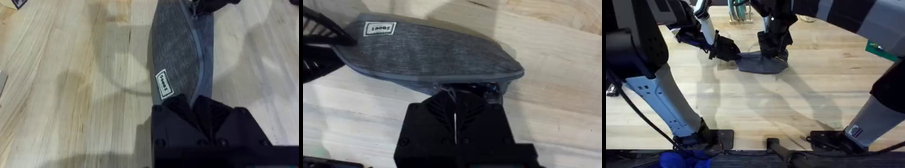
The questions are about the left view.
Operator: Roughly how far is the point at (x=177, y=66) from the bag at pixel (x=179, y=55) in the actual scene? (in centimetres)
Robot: 1.4 centimetres
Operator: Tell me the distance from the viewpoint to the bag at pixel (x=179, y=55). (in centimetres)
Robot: 22.1 centimetres
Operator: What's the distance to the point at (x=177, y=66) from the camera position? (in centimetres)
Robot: 22.4 centimetres
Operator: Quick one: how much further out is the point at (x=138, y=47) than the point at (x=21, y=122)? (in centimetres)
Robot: 7.6 centimetres
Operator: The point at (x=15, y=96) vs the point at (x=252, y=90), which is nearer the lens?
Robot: The point at (x=15, y=96)
